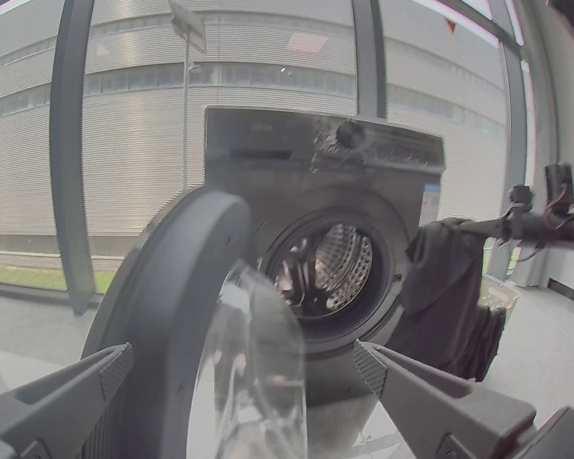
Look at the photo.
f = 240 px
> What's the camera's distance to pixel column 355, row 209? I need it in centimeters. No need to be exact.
54 centimeters
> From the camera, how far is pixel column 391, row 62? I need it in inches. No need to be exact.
42 inches
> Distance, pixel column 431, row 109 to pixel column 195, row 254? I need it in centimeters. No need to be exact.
155 centimeters
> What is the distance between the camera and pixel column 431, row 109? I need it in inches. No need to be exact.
47 inches
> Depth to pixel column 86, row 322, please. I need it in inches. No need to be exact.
34 inches
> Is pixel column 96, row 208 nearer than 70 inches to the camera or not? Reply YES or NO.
YES
